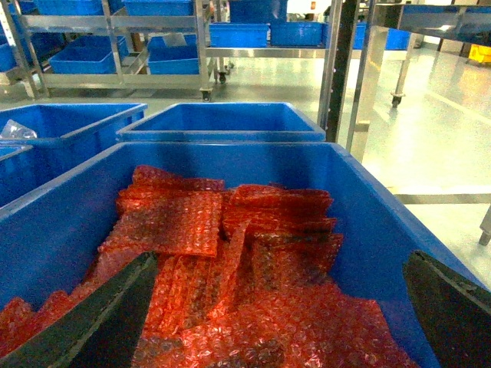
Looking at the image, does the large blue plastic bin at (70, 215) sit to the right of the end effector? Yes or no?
no
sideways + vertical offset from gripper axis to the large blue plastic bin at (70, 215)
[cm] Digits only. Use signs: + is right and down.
(-20.7, 11.9)
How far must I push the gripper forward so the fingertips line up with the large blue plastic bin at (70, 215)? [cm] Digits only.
19.4
